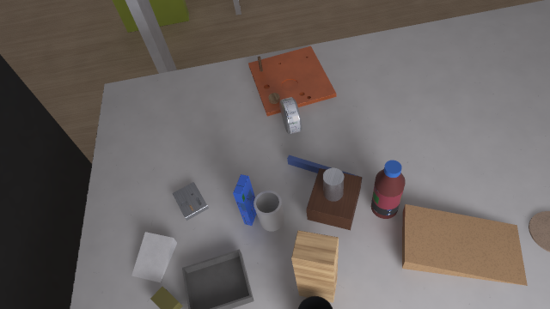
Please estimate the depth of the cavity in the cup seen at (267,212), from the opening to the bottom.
3 inches
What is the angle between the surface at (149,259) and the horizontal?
16°
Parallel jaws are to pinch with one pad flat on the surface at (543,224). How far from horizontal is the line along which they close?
90°
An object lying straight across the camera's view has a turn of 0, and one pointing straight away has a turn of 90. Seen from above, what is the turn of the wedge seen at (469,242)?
11°
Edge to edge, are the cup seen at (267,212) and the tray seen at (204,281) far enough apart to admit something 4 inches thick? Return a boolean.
False
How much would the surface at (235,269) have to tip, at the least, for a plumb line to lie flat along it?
90°
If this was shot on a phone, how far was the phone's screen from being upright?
53°
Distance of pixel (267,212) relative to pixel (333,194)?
6 inches
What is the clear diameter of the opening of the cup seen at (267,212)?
2 inches
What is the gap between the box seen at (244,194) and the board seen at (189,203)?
4 inches
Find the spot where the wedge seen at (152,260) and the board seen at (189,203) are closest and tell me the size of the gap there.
2 inches
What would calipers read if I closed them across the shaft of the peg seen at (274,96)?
1 inch
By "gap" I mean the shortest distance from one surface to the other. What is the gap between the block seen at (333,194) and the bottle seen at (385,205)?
1 inch
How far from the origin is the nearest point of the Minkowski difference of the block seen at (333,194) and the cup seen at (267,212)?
2 inches
